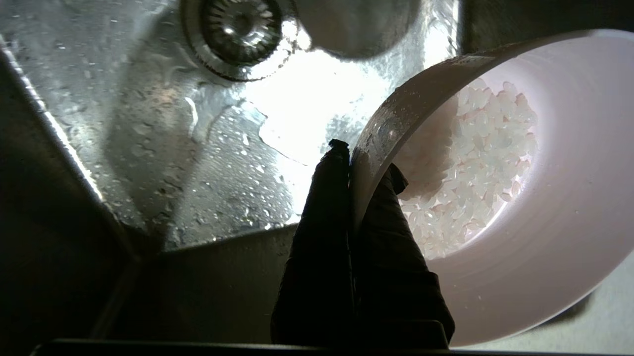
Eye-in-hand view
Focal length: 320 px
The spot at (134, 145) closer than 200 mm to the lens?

no

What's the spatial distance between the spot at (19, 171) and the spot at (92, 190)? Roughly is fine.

~89 mm

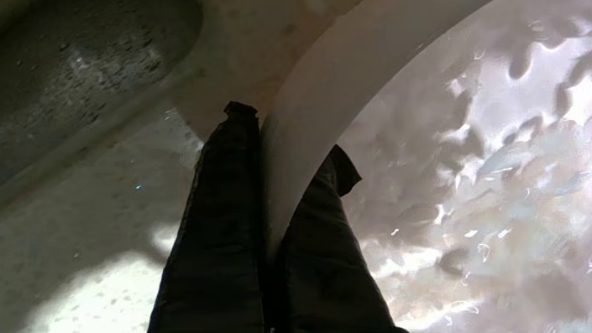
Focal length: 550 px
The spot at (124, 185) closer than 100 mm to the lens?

no

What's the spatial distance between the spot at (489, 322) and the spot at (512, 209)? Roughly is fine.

~37 mm

